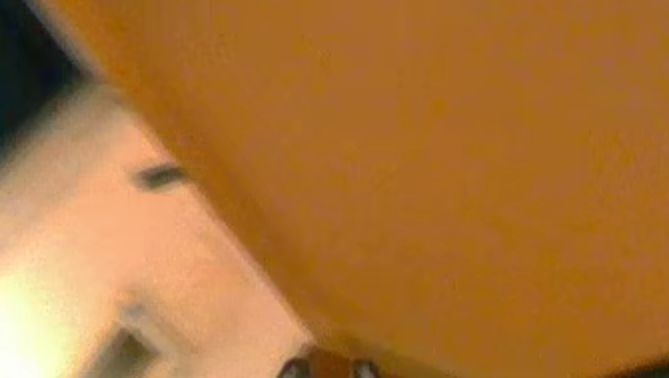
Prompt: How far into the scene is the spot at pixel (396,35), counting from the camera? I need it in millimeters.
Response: 358 millimeters.

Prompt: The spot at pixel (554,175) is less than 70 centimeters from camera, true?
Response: Yes.

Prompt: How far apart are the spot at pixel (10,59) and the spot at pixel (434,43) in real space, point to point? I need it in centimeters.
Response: 38.9 centimeters.

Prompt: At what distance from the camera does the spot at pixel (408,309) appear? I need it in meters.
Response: 0.610 meters.

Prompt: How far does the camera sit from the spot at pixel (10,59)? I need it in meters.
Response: 0.548 meters.

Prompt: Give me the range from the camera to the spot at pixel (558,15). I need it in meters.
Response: 0.294 meters.

